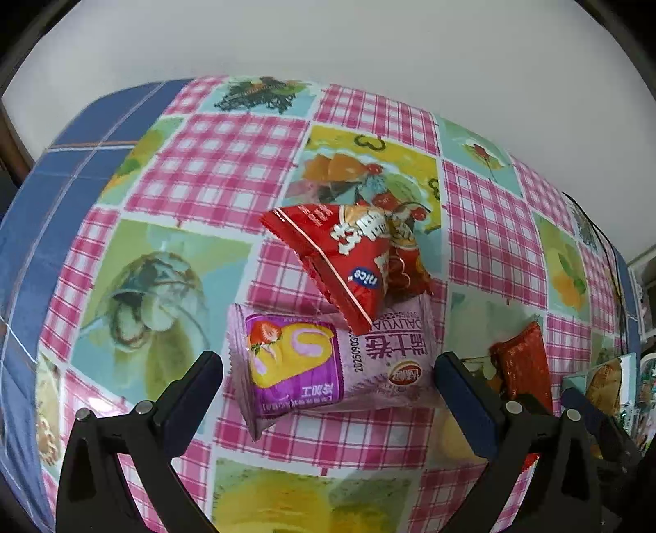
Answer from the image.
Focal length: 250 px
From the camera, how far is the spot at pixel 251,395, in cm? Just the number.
9.7
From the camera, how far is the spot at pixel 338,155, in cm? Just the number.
17.9
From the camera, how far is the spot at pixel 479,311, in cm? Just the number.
15.3
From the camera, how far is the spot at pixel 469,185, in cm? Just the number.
19.3
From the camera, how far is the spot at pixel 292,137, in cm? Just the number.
18.1
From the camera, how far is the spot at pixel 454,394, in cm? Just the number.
8.6
